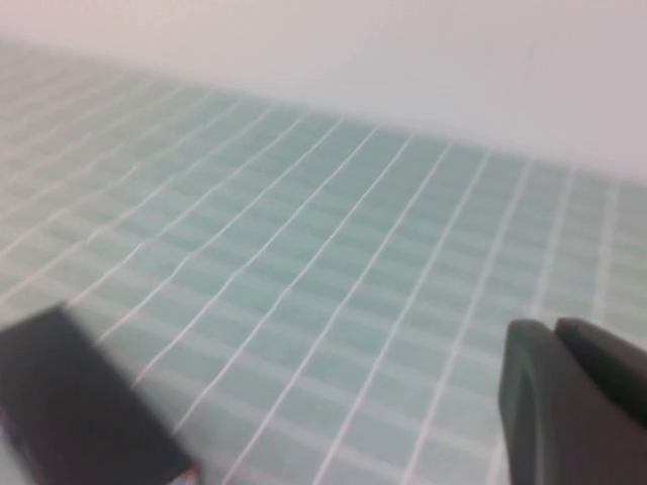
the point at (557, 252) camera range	58 cm
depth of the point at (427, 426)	40 cm
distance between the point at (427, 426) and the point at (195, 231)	30 cm
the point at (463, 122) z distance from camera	76 cm
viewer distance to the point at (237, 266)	54 cm
